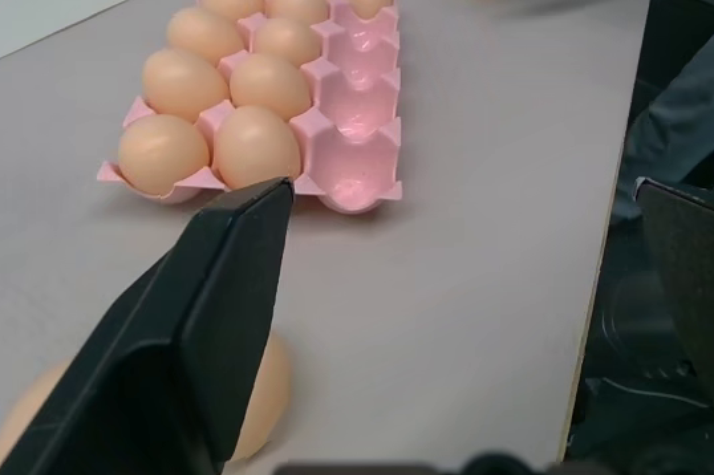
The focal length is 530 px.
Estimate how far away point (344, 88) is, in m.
0.29
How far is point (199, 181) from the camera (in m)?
0.23
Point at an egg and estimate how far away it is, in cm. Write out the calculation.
Location: (163, 150)
Endpoints: (124, 177), (192, 127)
Size in pixels = √((192 - 124)² + (177 - 127)²) = 84 px
True size ≈ 3.5 cm
Distance = focal length · true size / size in pixels = 530 · 3.5 / 84 = 22.1 cm
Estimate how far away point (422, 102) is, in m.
0.34
